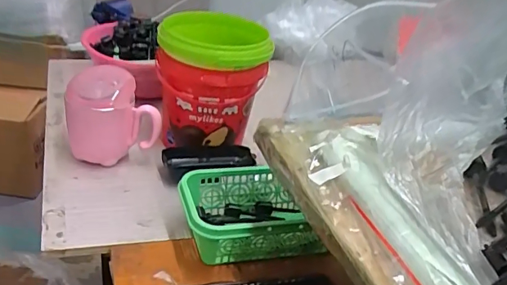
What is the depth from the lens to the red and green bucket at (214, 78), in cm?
59.6
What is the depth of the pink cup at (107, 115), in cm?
56.1
